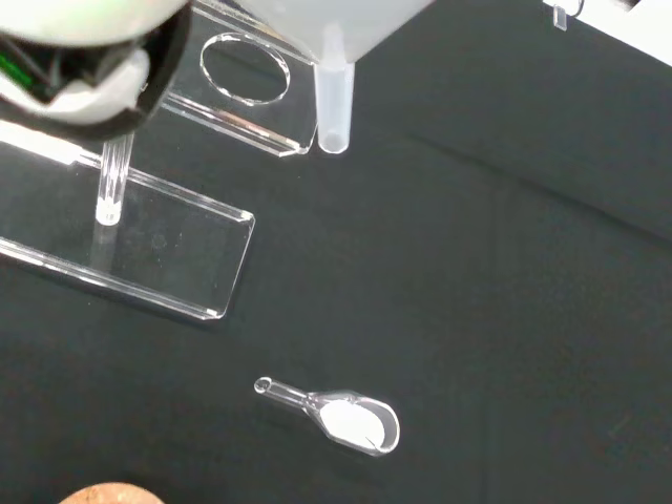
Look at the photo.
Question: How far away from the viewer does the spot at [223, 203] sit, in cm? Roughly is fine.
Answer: 51 centimetres

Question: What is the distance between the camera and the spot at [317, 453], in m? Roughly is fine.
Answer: 0.44 metres

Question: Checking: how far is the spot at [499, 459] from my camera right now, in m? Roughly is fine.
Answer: 0.49 metres

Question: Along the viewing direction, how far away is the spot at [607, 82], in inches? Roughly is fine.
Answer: 33 inches

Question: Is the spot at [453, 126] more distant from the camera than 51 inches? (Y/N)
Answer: N

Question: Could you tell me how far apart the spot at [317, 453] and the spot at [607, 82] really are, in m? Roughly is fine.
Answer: 0.64 metres

